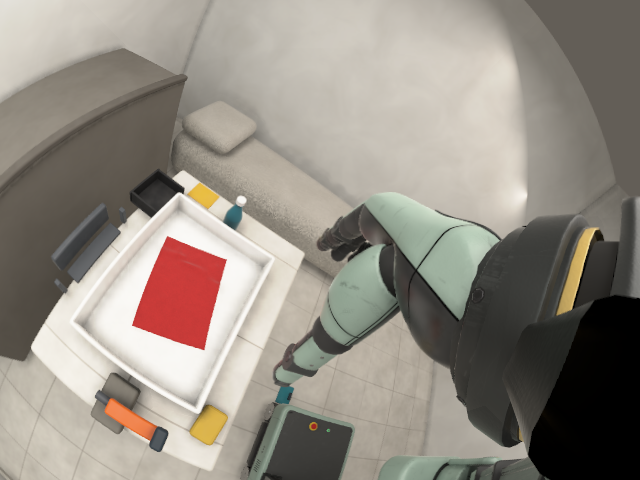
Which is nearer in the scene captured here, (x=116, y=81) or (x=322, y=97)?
(x=116, y=81)

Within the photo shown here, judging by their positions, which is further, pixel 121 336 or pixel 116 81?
pixel 116 81

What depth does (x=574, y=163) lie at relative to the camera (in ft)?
3.672

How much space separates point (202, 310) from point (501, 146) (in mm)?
1987

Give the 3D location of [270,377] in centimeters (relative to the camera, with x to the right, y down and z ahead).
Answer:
(-29.6, 82.1, 128.5)

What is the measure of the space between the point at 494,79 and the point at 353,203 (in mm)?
1518

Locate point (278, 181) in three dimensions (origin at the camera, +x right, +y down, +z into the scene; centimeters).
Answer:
(-28.1, -39.6, 161.2)

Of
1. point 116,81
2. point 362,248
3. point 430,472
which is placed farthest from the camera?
point 116,81

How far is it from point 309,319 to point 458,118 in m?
1.739

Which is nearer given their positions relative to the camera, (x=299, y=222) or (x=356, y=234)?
(x=356, y=234)

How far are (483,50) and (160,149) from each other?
6.789ft

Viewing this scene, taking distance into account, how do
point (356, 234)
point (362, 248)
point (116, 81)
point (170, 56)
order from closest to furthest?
point (356, 234), point (362, 248), point (116, 81), point (170, 56)

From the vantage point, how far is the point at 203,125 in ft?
4.321

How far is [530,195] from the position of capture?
1.473 m

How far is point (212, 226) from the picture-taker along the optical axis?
26.91 inches

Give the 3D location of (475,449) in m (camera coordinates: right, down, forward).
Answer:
(1.184, 1.594, 1.100)

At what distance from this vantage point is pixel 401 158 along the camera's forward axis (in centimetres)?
168.6

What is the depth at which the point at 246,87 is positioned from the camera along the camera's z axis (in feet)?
5.204

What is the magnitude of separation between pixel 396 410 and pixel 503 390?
214.3cm

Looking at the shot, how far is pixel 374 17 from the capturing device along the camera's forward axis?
1.042 meters

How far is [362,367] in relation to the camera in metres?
1.656

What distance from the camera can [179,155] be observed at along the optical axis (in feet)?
4.669

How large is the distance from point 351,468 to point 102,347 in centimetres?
170.1
